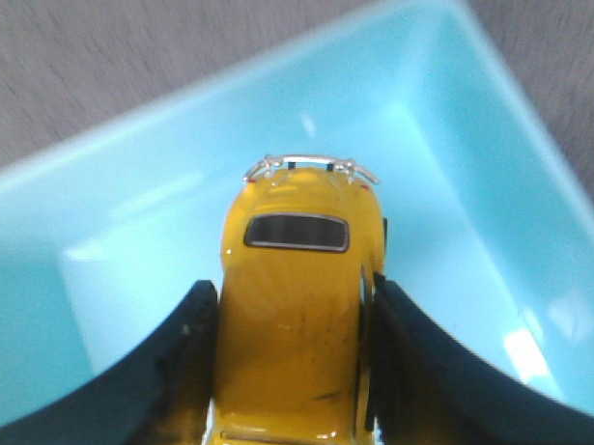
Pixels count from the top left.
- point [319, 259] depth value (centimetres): 10.7
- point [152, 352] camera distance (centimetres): 7.6
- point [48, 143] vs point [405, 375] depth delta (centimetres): 18.9
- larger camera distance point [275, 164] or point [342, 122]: point [342, 122]
